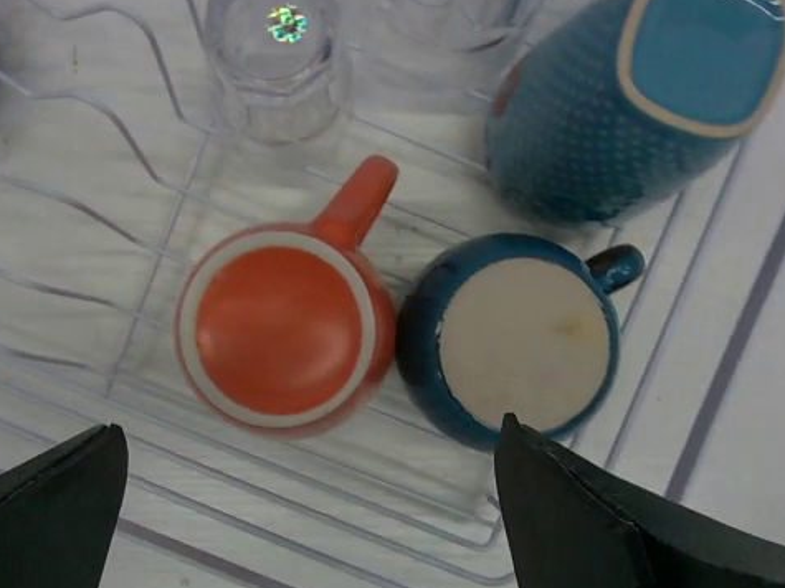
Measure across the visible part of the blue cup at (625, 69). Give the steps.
Real size ≈ 6.5 cm
Opposite edges: (581, 12), (703, 171)
Apparent size = sqrt((703 - 581)^2 + (171 - 12)^2) = 200 px
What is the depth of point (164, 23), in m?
0.306
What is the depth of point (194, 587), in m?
0.321
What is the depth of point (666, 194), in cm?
23.1
